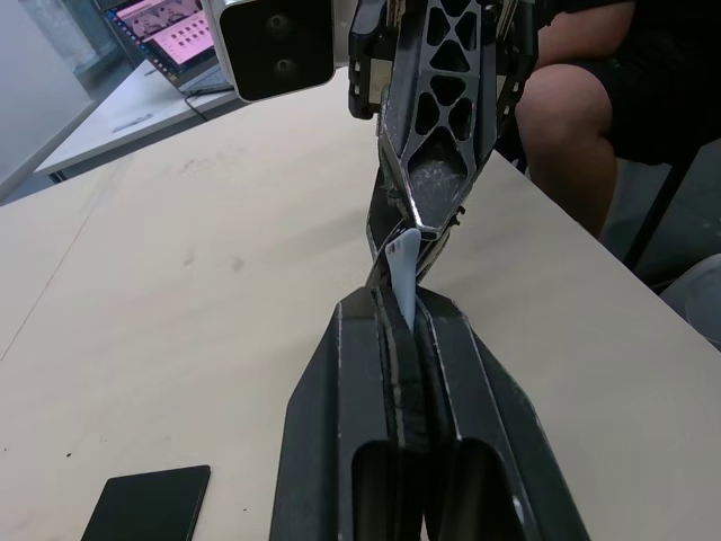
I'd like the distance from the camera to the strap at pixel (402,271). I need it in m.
About 0.080m from the camera.
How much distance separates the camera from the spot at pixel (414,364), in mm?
Close to 68mm.
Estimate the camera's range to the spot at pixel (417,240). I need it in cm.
That's 8.1cm.
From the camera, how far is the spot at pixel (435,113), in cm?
Close to 10.6cm.
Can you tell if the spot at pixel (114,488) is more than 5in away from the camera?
Yep.
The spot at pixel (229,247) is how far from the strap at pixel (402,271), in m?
They're about 0.278m apart.
